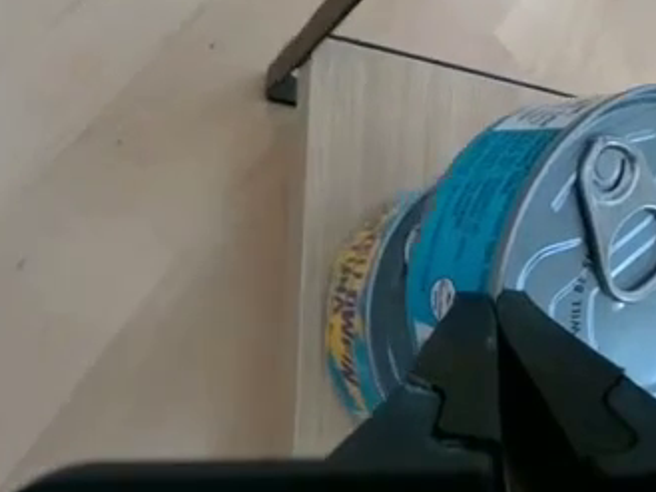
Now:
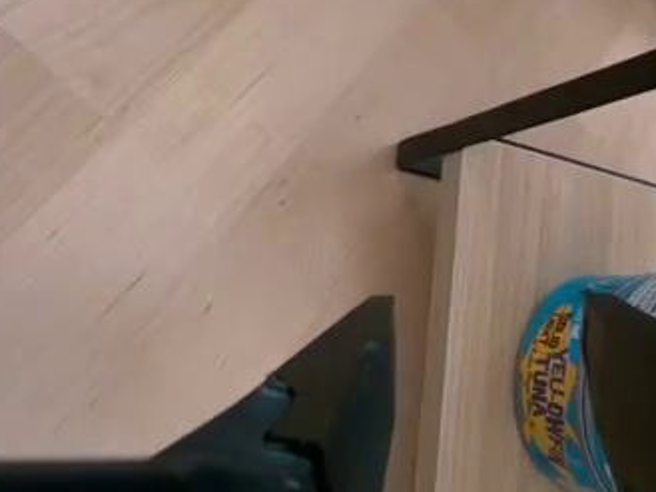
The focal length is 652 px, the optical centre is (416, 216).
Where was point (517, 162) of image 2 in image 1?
[389, 67]
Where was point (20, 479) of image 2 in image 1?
on the gripper
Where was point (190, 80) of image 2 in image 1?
out of view
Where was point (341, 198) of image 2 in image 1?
[196, 133]
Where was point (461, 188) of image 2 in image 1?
[312, 94]
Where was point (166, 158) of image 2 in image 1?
out of view
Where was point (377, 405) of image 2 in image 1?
on the gripper
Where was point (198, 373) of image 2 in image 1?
[12, 337]
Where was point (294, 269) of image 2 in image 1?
[136, 215]
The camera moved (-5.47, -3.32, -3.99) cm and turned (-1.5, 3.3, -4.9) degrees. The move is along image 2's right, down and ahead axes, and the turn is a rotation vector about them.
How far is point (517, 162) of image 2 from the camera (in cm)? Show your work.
Match in image 1: (389, 67)
Lens distortion: small
Corrected for the turn = (389, 67) rotated by (1.5, -3.3, 4.9) degrees = (365, 45)
Shift in x = 365 - 517 = -152 px
Pixels from centre = 365 - 416 = -51 px
Depth = (focal length * move right - pixels from centre * move ahead) / shift = (652 * (-5.47) - (-51) * (-3.99)) / (-152) = (-3566.44 - 203.49) / (-152) = -3769.93 / (-152) = 24.8 cm
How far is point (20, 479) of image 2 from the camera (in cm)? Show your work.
Match in image 1: it moves with the camera, so can't triangulate
Depth by eye: about 3.6 cm
